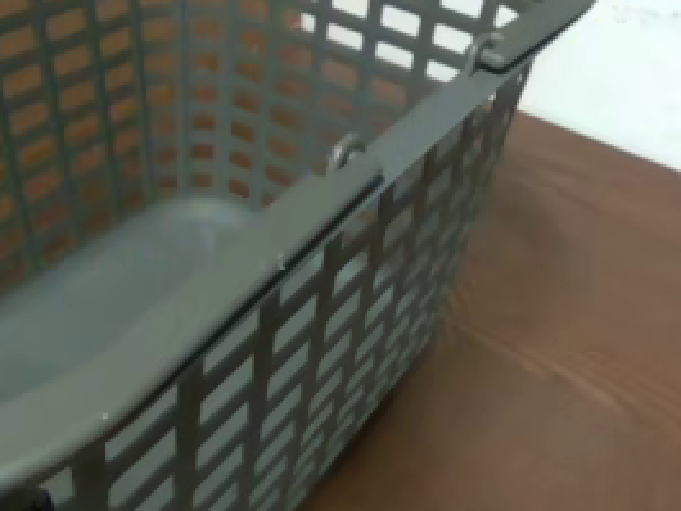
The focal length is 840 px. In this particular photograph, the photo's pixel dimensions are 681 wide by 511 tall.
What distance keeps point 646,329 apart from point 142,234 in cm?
37.5

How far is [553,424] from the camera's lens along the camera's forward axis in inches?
21.07

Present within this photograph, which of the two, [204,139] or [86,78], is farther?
[204,139]

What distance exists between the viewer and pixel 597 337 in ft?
1.987

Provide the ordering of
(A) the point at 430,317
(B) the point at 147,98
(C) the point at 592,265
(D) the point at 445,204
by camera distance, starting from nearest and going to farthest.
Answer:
(D) the point at 445,204 → (A) the point at 430,317 → (B) the point at 147,98 → (C) the point at 592,265

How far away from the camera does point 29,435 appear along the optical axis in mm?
159

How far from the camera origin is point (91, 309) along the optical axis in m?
0.540

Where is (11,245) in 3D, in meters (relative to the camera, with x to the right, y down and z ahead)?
(-0.195, -0.006, 0.512)

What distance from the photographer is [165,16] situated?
53.8cm

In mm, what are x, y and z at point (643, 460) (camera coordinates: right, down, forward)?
(192, 130, 518)

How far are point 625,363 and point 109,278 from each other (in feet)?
1.189

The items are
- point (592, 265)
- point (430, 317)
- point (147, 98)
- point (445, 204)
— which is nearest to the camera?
point (445, 204)

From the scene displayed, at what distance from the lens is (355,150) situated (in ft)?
0.797

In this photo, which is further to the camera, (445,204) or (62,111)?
(62,111)

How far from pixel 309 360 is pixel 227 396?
0.162ft

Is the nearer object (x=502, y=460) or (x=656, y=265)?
(x=502, y=460)

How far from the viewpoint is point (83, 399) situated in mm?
166

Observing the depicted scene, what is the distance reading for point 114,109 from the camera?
0.544 meters

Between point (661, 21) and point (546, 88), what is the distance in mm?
137

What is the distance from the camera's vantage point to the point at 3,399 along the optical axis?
0.482 metres

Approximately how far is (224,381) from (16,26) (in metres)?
0.294

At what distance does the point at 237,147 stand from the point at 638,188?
1.306 feet

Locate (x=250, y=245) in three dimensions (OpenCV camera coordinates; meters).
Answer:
(-0.022, -0.003, 0.208)
